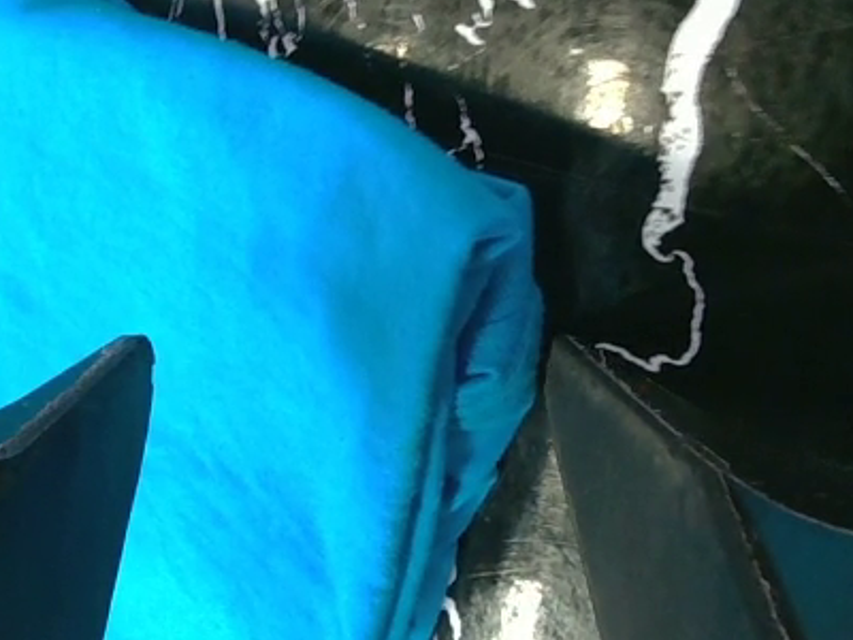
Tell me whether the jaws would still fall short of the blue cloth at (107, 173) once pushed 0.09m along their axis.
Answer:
No.
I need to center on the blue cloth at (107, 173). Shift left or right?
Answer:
left
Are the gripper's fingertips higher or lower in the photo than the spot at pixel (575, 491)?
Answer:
Higher.
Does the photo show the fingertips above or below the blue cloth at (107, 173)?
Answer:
Below.
